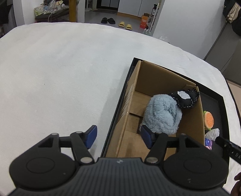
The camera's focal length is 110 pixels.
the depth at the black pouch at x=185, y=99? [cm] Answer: 19.7 cm.
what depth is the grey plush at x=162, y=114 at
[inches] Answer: 7.3 in.
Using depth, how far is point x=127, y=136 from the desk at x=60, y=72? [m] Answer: 0.262 m.
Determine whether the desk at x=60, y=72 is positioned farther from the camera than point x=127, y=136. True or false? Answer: True.
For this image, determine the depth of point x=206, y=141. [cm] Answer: 21.8 cm.
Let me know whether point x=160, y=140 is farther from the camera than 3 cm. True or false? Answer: True.
